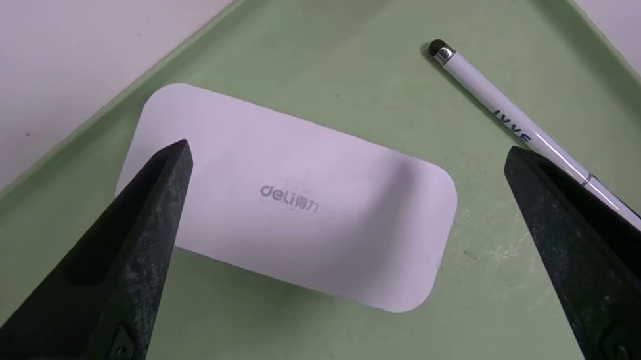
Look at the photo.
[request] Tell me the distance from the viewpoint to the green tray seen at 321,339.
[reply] 187mm
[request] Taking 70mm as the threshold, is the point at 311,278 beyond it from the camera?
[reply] yes
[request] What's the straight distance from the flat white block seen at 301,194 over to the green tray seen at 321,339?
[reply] 71mm
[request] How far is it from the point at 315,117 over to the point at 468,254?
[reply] 92mm
